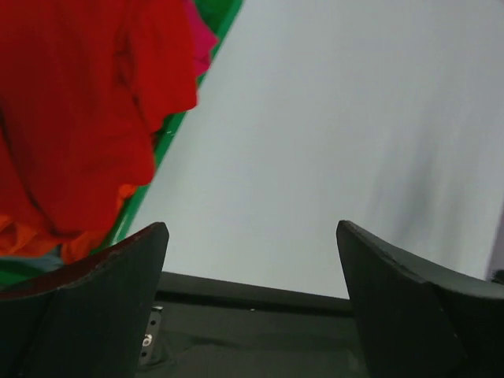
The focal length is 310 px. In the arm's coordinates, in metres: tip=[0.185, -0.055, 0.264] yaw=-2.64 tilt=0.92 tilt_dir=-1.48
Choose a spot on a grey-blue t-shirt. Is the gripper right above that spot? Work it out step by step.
Grey-blue t-shirt: at (49, 258)
Spot straight below the gripper: (154, 191)
Offset right in the image ≈ -0.108 m
Offset up in the image ≈ -0.057 m
Image right, in the arm's axes = (cos(yaw), sin(yaw)) = (cos(-2.64), sin(-2.64)) = (-0.877, -0.481)
Image up, in the arm's axes = (-sin(yaw), cos(yaw)) = (0.481, -0.877)
Move = offset right · image right + offset up · image up = -0.108 · (-0.877, -0.481) + (-0.057) · (0.481, -0.877) = (0.067, 0.102) m
New position = tip + move = (0.185, -0.055) + (0.067, 0.102) = (0.252, 0.047) m
Length of the move = √(0.067² + 0.102²) = 0.122 m
Lined up (within 0.02 m)? 0.122 ≥ 0.02, so no
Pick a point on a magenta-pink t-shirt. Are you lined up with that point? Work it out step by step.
Magenta-pink t-shirt: at (201, 33)
Spot straight below the gripper: (154, 191)
Offset right in the image ≈ 0.026 m
Offset up in the image ≈ 0.151 m
Image right, in the arm's axes = (cos(yaw), sin(yaw)) = (cos(-2.64), sin(-2.64)) = (-0.877, -0.481)
Image up, in the arm's axes = (-sin(yaw), cos(yaw)) = (0.481, -0.877)
Move = offset right · image right + offset up · image up = 0.026 · (-0.877, -0.481) + 0.151 · (0.481, -0.877) = (0.050, -0.145) m
New position = tip + move = (0.185, -0.055) + (0.050, -0.145) = (0.235, -0.200) m
Length of the move = √(0.050² + (-0.145)²) = 0.153 m
Lined up (within 0.02 m)? 0.153 ≥ 0.02, so no
